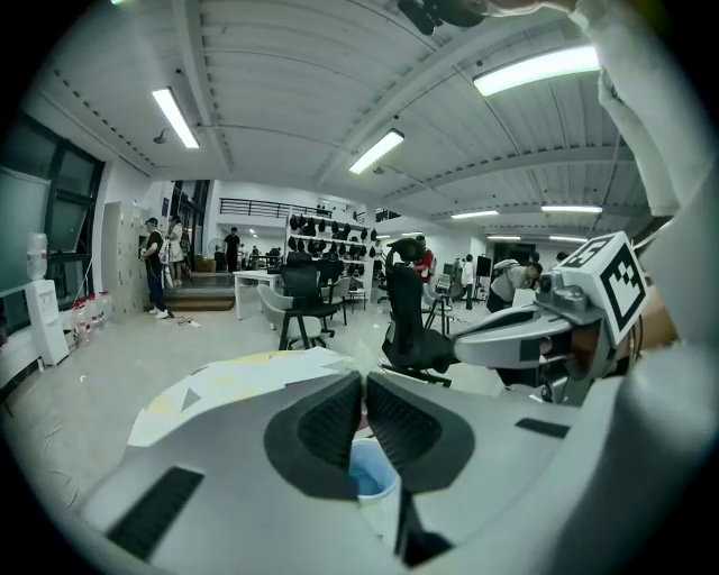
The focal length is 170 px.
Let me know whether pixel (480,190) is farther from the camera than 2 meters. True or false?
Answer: True.
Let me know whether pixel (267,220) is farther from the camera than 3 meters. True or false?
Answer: True.
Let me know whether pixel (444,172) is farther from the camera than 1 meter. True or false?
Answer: True.
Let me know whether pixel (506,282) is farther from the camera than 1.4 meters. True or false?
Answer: True.
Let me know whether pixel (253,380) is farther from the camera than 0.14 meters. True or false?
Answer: True.
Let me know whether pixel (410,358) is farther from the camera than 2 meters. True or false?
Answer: False.
